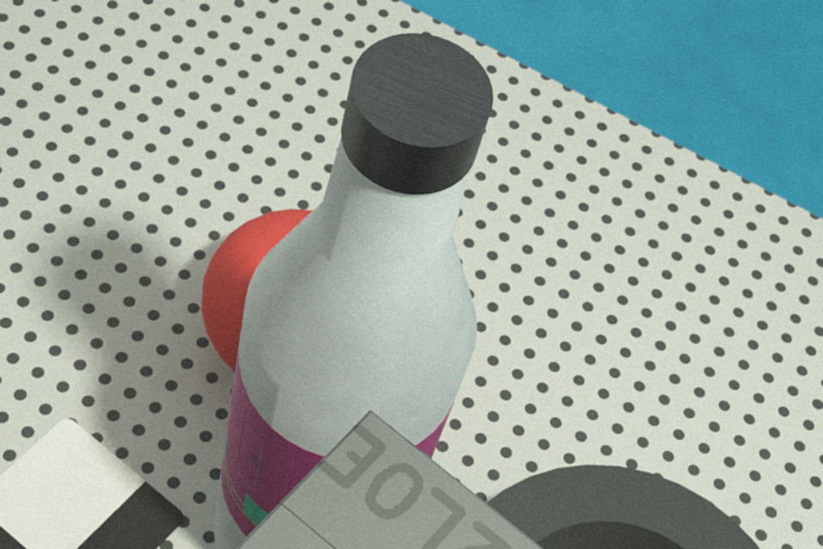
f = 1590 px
Who is nearer to the camera, the bottle at 362,284 or the surface at 153,288? Answer: the bottle at 362,284
Out of the surface at 224,391 and the surface at 286,262, which one is the farther away? Answer: the surface at 224,391
Any idea how far the surface at 464,522 is from the bottle at 362,284? A rough figure will do. Don't use digits. Answer: seventy-five millimetres
Please tell me whether the surface at 464,522 or the surface at 480,313 is farther from the camera. Answer: the surface at 480,313
